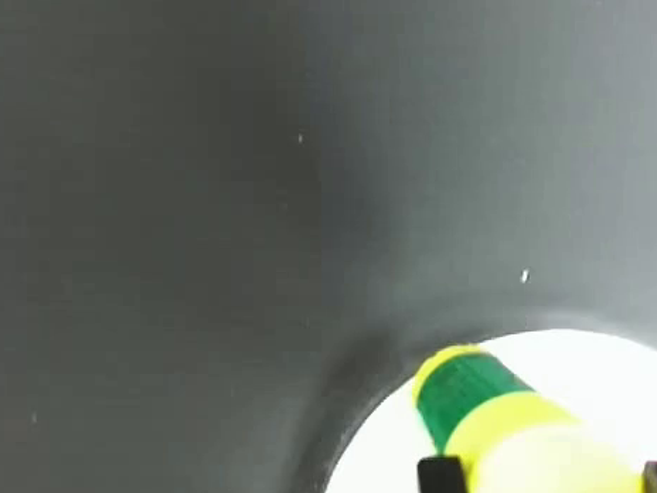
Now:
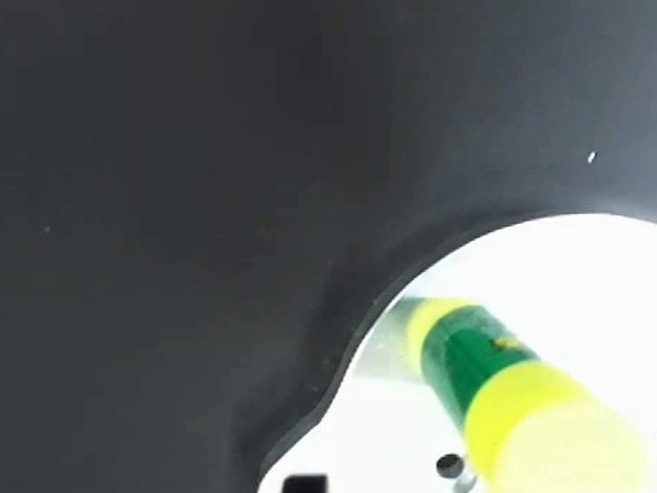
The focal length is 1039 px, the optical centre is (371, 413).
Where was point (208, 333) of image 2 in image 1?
[193, 489]
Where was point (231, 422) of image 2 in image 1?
out of view
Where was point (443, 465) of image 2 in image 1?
out of view
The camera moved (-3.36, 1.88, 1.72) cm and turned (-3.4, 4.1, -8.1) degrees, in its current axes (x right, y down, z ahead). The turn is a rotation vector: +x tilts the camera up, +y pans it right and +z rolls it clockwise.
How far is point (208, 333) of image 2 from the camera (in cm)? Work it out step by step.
In image 1: (193, 489)
Lens distortion: small
With the camera's turn undone = (193, 489) rotated by (3.4, -4.1, 8.1) degrees = (111, 397)
Disparity in x = 111 - 208 = -97 px
Pixels from centre = 111 - 371 = -260 px
Depth = (focal length * move right - pixels from centre * move ahead) / disparity = (1039 * (-3.36) - (-260) * 1.72) / (-97) = (-3491.04 - (-447.2)) / (-97) = -3043.84 / (-97) = 31.4 cm
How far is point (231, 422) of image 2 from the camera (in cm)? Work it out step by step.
In image 1: out of view, so can't triangulate
Depth by eye: about 32.3 cm
